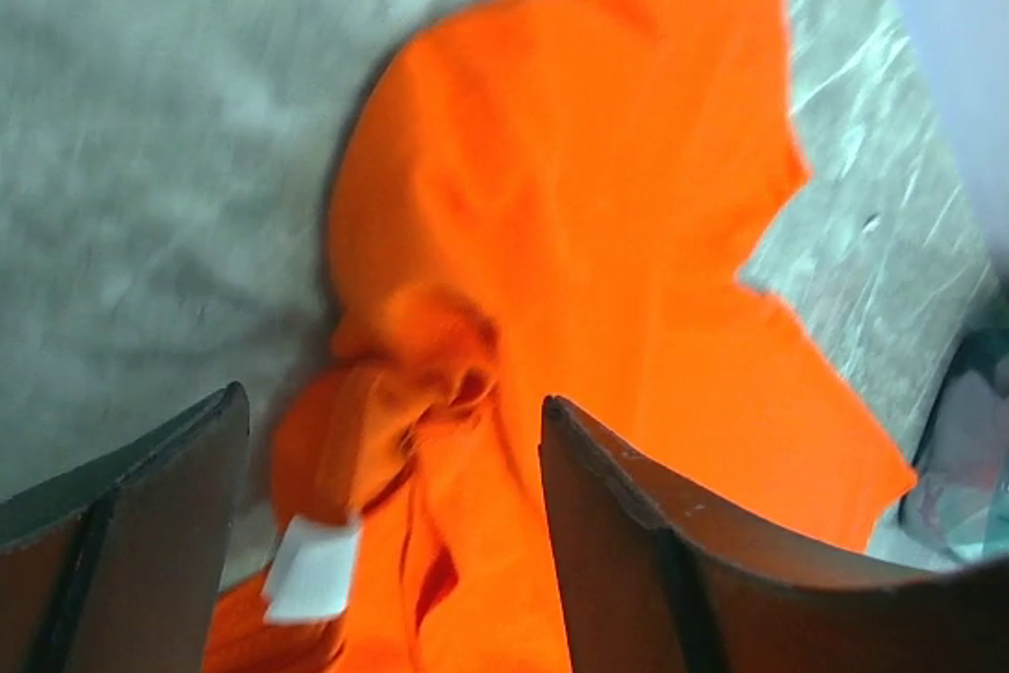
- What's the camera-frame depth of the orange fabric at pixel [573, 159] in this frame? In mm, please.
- 240 mm
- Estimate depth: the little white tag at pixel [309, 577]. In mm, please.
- 177 mm
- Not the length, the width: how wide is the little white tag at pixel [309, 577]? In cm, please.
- 2.0 cm
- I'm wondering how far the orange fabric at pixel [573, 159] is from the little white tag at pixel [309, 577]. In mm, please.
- 154 mm
